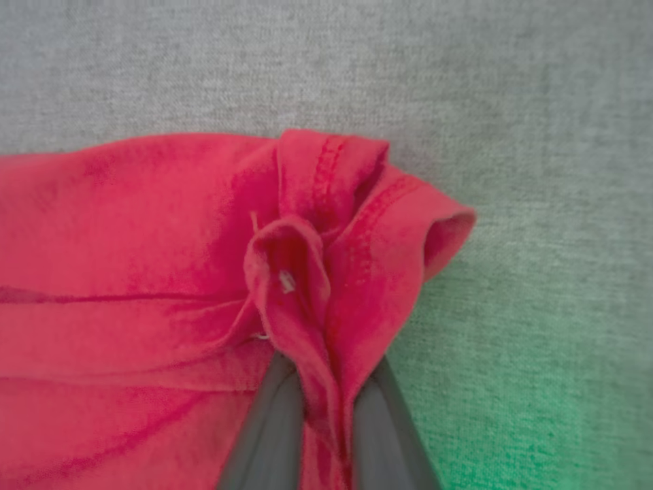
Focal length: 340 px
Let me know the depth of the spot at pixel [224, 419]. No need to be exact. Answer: 9 cm.
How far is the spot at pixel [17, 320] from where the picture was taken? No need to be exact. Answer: 10 cm.
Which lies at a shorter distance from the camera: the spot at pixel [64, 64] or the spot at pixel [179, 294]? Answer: The spot at pixel [179, 294].
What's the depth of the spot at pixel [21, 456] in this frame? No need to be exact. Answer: 10 cm.
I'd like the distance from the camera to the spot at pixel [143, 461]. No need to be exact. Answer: 9 cm.
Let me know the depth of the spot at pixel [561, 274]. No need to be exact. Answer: 8 cm.
